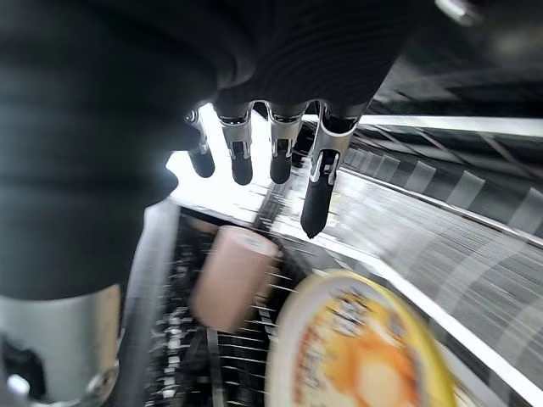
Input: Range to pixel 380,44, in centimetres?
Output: approximately 6.4 centimetres
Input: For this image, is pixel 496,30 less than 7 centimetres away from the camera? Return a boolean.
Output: false
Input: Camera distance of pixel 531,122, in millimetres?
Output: approximately 185 millimetres
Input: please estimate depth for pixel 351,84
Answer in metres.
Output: approximately 0.077 metres
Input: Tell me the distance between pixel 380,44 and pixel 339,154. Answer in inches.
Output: approximately 2.8 inches
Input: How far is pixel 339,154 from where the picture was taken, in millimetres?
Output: approximately 133 millimetres
